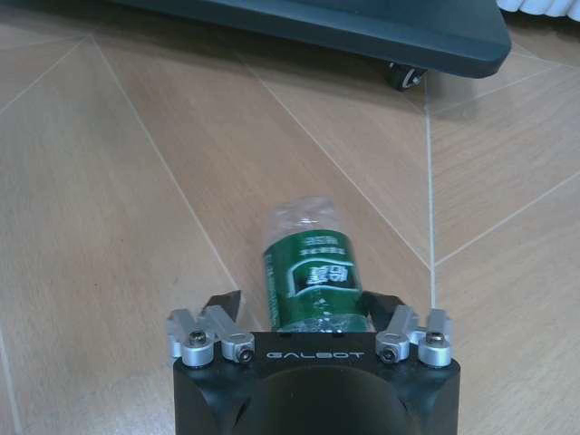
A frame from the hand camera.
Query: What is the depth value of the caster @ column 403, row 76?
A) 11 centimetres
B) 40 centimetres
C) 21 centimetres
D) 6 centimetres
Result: B
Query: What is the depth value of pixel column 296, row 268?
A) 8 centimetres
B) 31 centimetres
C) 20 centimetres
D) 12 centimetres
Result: C
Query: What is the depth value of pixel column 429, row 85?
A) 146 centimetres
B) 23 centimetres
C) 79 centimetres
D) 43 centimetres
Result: D
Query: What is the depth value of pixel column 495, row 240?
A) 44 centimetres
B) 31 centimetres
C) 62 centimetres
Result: B
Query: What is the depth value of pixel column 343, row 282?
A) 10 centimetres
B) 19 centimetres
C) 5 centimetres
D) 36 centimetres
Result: B
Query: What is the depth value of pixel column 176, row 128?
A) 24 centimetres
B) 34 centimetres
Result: B
